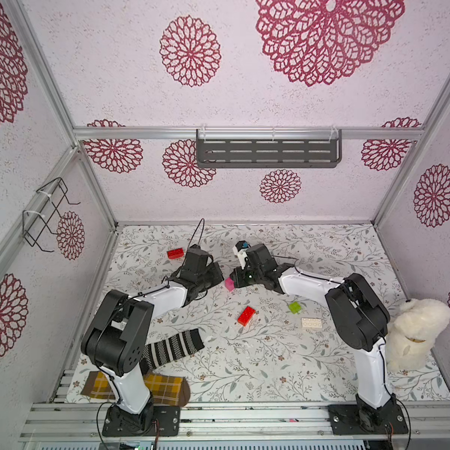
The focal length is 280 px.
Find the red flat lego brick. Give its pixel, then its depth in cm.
(248, 313), 94.6 cm
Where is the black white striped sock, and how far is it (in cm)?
(165, 350), 87.5 cm
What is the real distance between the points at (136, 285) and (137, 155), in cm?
48.1
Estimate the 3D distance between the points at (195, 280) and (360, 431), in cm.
59.3
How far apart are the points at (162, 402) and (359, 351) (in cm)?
54.9
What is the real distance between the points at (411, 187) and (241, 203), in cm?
66.0
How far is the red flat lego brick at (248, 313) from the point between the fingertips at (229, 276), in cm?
14.4
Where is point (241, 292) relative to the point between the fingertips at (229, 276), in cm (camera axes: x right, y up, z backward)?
4.3, -6.4, -3.5
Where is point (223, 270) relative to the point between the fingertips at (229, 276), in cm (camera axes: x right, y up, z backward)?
-2.4, 1.4, -9.8
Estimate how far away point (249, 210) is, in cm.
123.8
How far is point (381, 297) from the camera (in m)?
1.003
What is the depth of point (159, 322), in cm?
94.5
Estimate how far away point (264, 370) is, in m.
0.843
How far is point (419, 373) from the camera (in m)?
0.839
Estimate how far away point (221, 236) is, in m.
1.198
